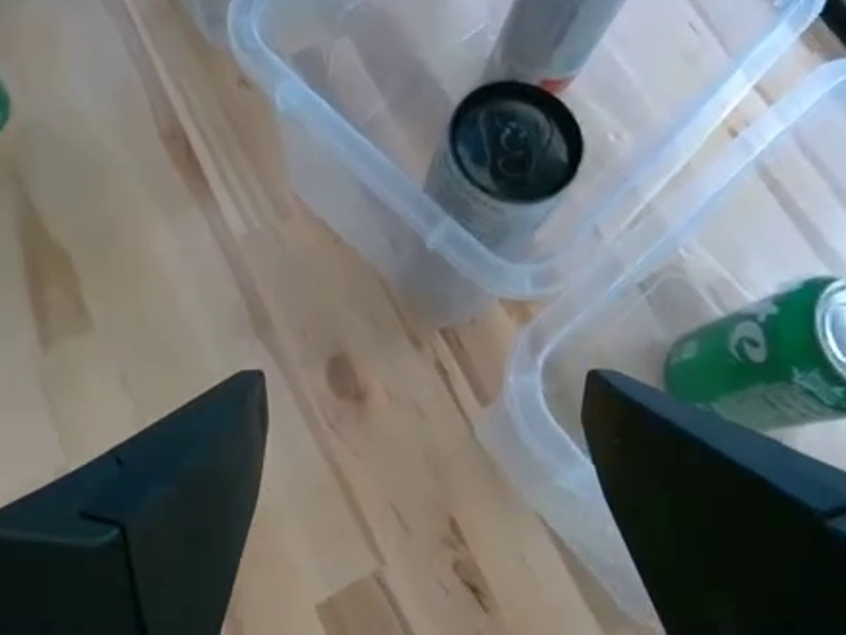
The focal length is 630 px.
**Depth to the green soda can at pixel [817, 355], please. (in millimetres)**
272mm

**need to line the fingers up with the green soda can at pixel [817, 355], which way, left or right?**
right

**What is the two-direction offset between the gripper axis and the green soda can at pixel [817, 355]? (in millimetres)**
182mm right; 67mm down

